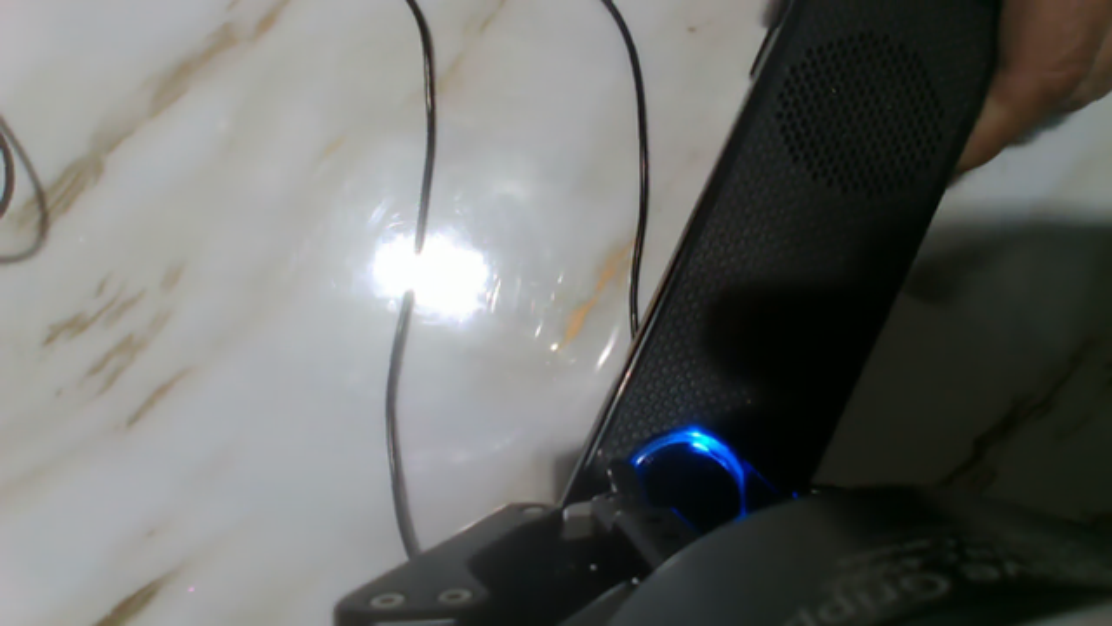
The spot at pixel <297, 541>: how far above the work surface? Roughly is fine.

Its height is 0 millimeters.

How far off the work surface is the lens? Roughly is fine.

It's 271 millimeters up.

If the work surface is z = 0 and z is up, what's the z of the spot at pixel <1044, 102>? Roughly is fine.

Its height is 60 millimeters.

